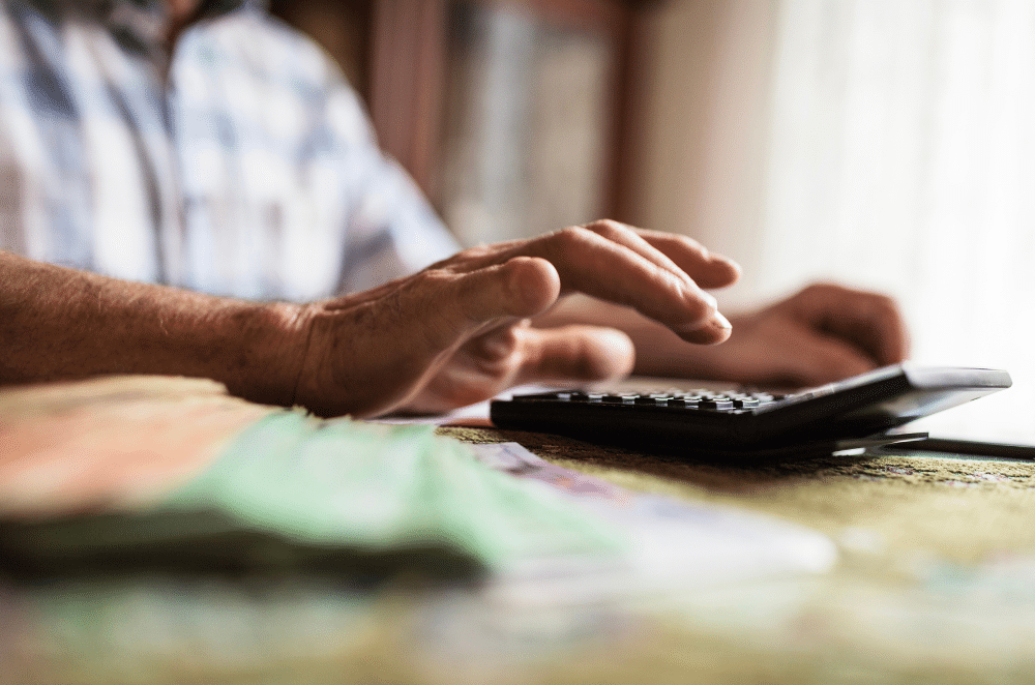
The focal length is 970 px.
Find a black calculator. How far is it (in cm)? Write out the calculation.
Location: (755, 413)
Edge pixels: (498, 425), (1007, 384)
Apparent span = √((1007 − 498)² + (425 − 384)²) = 511 px
True span ≈ 17.5 cm
Depth = focal length × true span ÷ apparent span = 970 × 17.5 ÷ 511 = 33.2 cm
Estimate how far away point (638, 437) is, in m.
0.352
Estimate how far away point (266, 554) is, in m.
0.203
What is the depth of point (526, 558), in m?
0.206
